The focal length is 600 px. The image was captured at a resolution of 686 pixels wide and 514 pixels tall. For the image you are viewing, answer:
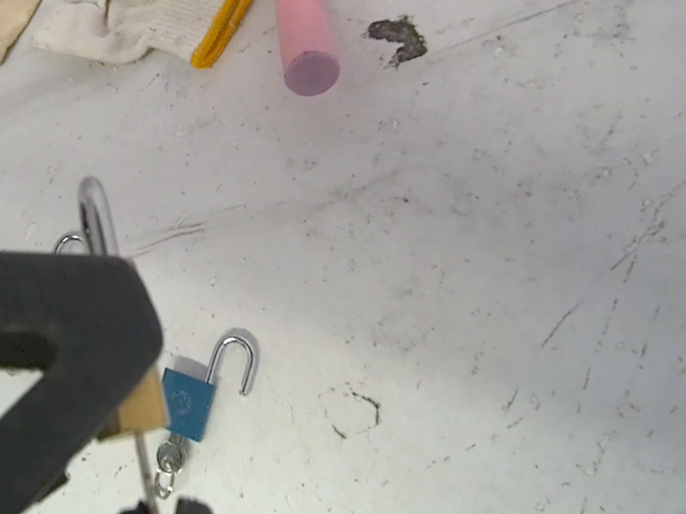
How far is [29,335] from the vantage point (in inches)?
2.93

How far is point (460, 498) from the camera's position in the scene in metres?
0.257

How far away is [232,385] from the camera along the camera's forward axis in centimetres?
28.1

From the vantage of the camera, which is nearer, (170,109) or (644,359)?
(644,359)

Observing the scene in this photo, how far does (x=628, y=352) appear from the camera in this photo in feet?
0.862

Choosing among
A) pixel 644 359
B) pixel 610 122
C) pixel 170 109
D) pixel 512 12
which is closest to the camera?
pixel 644 359

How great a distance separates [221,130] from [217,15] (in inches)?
2.49

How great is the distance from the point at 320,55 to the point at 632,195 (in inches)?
5.19

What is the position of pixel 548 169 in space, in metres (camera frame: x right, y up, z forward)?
(0.079, 0.036, 0.285)

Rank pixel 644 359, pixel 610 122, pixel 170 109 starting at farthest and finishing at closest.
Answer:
pixel 170 109
pixel 610 122
pixel 644 359

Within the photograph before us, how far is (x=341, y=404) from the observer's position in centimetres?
27.2

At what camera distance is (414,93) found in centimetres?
30.4

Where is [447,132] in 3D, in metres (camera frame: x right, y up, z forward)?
(0.044, 0.054, 0.296)

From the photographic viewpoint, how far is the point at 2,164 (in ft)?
1.117

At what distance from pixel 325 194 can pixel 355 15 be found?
94 mm

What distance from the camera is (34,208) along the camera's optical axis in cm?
32.7

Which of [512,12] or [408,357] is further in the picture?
[512,12]

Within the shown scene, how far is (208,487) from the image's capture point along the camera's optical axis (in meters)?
0.271

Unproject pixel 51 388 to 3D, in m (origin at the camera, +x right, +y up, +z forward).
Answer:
(-0.037, -0.016, 0.073)

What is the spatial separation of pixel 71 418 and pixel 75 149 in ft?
0.984

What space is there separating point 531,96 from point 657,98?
0.143 ft

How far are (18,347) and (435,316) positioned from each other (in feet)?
0.705

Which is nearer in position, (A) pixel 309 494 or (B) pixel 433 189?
(A) pixel 309 494
